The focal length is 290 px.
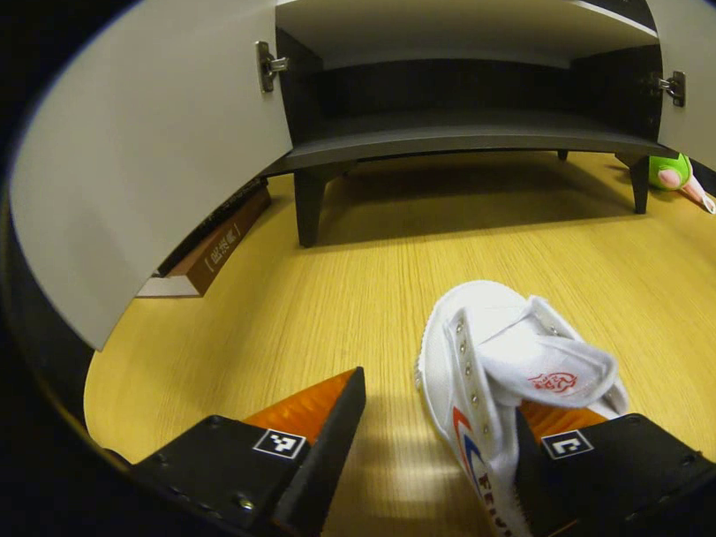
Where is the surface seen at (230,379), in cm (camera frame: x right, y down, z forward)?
(-11.4, 10.4, 20.6)

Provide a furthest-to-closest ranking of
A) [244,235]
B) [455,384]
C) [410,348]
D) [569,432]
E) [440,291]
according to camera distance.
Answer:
[244,235]
[440,291]
[410,348]
[455,384]
[569,432]

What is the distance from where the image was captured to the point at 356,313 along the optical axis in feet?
0.763

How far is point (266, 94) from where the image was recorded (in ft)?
0.597

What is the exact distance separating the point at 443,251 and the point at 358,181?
262 mm

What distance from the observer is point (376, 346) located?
0.202 metres

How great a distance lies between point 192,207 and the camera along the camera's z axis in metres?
0.135

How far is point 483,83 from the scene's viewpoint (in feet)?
1.171

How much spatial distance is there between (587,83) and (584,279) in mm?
413

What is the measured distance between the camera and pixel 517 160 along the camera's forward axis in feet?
1.401

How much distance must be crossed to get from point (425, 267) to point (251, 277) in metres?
0.196

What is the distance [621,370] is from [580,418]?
101mm

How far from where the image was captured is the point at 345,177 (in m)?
0.496

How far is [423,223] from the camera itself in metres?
0.318

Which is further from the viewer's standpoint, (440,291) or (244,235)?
(244,235)

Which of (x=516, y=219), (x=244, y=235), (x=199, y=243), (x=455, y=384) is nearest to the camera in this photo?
(x=455, y=384)

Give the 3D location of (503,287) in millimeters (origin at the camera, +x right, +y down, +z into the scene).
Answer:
(109, 18, 192)

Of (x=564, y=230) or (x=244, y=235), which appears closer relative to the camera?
(x=564, y=230)

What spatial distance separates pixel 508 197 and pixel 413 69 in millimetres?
306

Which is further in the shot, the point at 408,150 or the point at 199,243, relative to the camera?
the point at 199,243

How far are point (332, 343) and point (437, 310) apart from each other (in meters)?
0.086

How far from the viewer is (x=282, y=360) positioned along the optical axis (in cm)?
21.1

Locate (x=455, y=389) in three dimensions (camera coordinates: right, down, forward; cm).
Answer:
(5.1, 7.8, 13.9)
